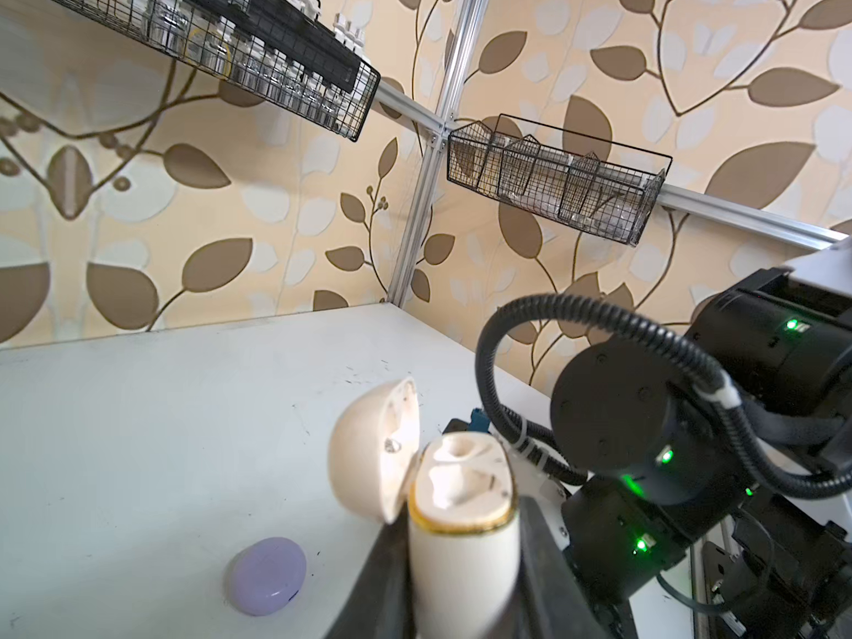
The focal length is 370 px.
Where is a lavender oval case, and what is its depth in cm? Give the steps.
Pixel: (266, 573)
Opposite edges: (242, 551), (290, 599)
Size in pixels = √((290 - 242)² + (599 - 551)²) = 68 px
True size ≈ 5.1 cm
Distance = focal length · true size / size in pixels = 370 · 5.1 / 68 = 27.7 cm
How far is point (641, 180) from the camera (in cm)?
64.6
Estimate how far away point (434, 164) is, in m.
0.882
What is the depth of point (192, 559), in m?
0.277
